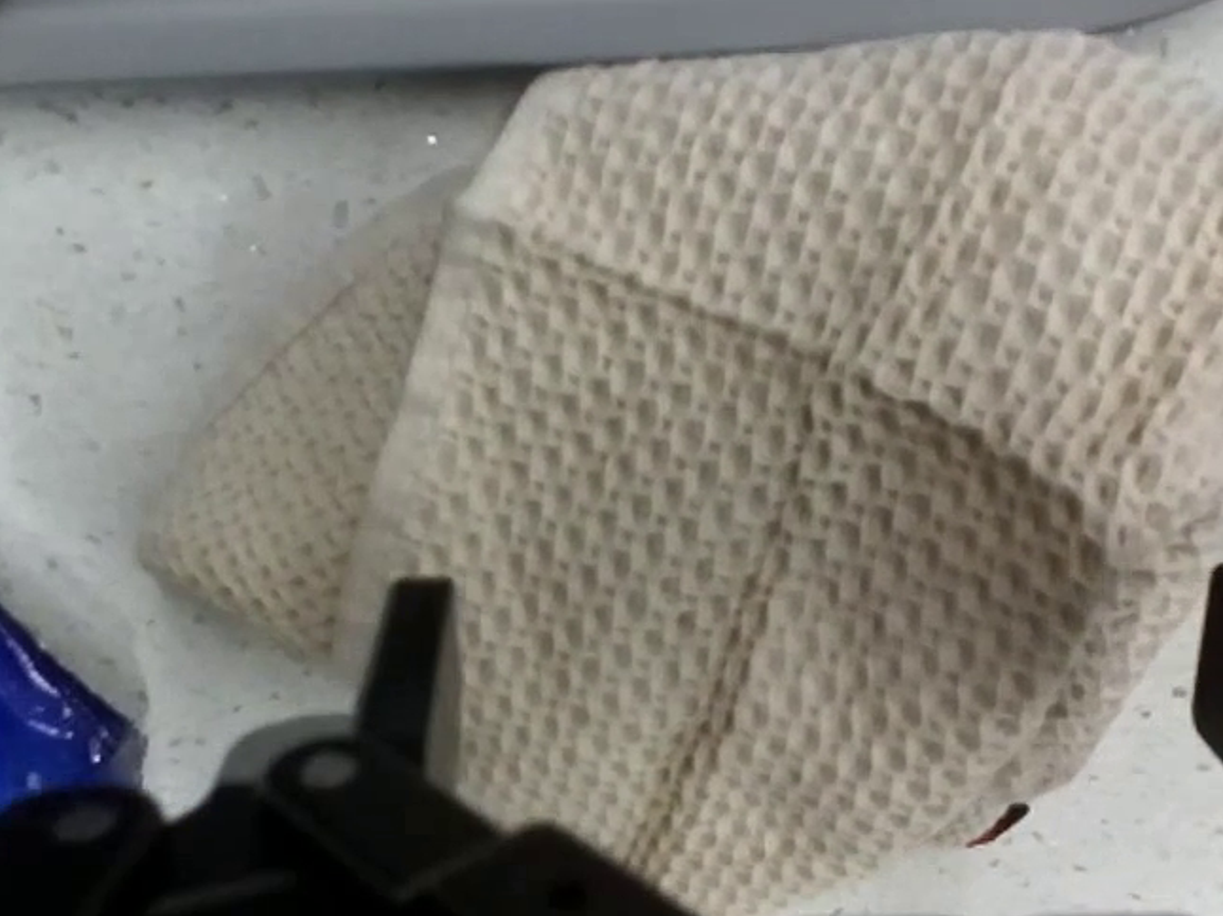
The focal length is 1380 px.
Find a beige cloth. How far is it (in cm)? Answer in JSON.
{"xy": [805, 398], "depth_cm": 18.2}
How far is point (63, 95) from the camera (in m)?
0.227
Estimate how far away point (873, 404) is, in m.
0.178
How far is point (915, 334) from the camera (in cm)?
17.4
